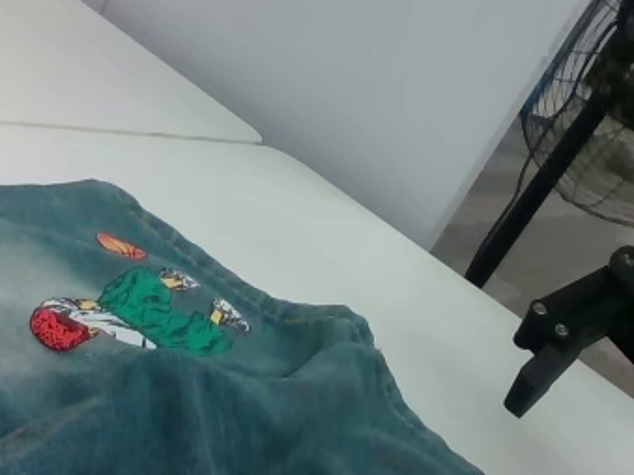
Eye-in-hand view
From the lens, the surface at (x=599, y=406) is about 80.5 cm away.
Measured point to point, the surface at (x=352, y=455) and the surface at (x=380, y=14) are 53.8 cm apart.
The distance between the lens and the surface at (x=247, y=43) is 99.6 cm.
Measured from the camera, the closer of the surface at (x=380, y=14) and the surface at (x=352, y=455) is the surface at (x=352, y=455).
